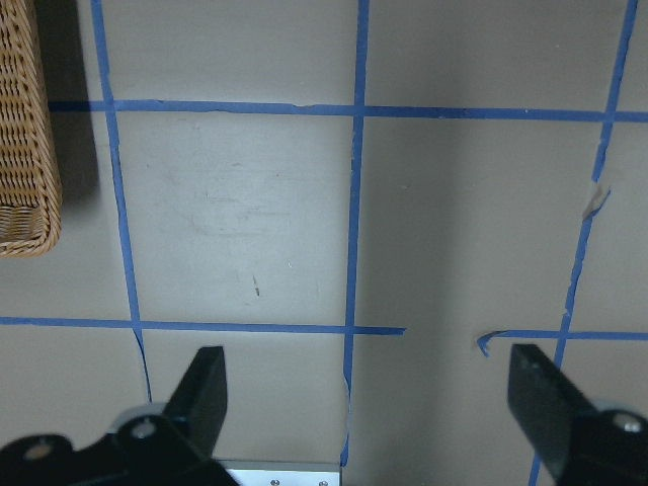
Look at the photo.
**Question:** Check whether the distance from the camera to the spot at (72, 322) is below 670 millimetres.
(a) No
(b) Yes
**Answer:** b

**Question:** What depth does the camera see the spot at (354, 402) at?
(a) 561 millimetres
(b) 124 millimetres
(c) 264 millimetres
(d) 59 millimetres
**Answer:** a

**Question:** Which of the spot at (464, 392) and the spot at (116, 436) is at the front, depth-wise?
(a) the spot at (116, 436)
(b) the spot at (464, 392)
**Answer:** a

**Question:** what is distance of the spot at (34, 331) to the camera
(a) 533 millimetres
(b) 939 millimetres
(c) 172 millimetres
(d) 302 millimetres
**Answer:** a

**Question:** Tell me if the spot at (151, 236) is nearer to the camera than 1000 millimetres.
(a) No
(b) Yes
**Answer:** b

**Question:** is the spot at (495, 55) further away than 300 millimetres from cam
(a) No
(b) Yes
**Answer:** b

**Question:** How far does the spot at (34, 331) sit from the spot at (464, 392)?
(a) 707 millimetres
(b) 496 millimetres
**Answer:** b

